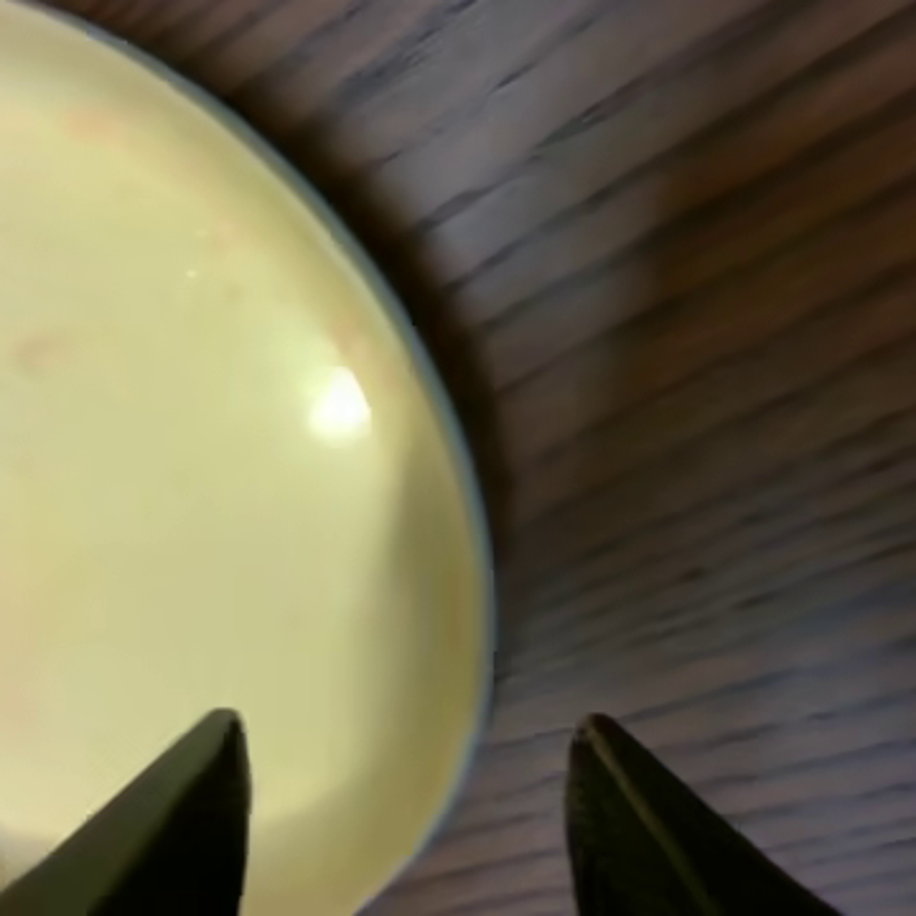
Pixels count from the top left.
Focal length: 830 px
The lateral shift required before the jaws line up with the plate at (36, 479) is 7 centimeters to the left.
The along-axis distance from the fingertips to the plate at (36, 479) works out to 6 centimeters.
